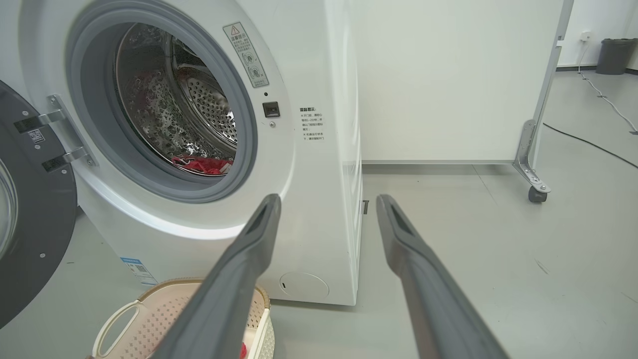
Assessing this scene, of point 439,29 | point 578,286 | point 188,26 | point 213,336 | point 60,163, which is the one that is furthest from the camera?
point 439,29

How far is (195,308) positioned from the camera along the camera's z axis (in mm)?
57

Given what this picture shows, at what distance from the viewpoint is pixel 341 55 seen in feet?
1.008

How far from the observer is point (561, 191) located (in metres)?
0.793

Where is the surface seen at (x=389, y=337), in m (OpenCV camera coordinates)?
(0.143, 0.315, 0.474)

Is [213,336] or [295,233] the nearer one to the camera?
[213,336]

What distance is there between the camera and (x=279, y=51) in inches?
10.73

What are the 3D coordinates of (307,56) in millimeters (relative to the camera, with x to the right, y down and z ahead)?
(-10, -135, 271)

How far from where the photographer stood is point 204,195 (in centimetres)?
43.4

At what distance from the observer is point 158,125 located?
620 millimetres

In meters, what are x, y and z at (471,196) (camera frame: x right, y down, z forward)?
(0.530, 0.064, 0.828)

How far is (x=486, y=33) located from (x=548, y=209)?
0.562 meters

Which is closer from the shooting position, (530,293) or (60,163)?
(60,163)

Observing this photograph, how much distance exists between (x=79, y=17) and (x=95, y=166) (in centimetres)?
25.5

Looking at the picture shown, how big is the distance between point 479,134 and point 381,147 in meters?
0.331

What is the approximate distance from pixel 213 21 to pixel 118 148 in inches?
11.99

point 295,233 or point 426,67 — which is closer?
point 295,233

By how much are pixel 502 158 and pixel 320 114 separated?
85.4cm

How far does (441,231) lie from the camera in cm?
70.7

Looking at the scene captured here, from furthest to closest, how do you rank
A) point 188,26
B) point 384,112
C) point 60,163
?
point 384,112 > point 60,163 > point 188,26

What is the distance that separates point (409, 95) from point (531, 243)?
548 millimetres

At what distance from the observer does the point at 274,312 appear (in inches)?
21.46

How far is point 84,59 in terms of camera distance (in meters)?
0.342
